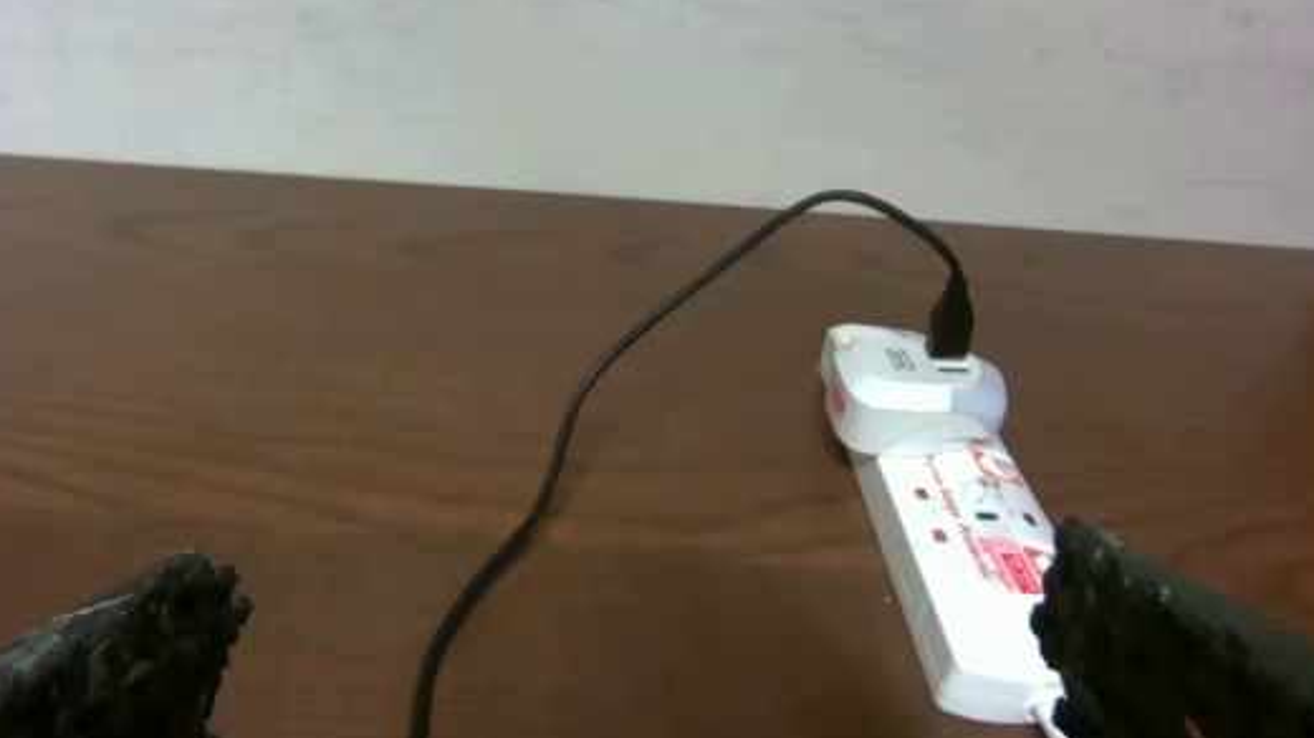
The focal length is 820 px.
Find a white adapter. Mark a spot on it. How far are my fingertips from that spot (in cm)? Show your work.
Where the fingertips would meet: at (609, 618), depth ≈ 9.5 cm
White adapter: at (913, 408), depth ≈ 33.0 cm
Ahead = object depth - fingertip depth = 33.0 - 9.5 = 23.5 cm
Right of the fingertips ≈ 12.2 cm
Down from the fingertips ≈ 0.2 cm
Distance = √(ahead² + right² + down²) = √(23.5² + 12.2² + 0.2²) = 26.5 cm
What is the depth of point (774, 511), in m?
0.341
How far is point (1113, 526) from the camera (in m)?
0.343
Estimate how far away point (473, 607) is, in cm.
29.1
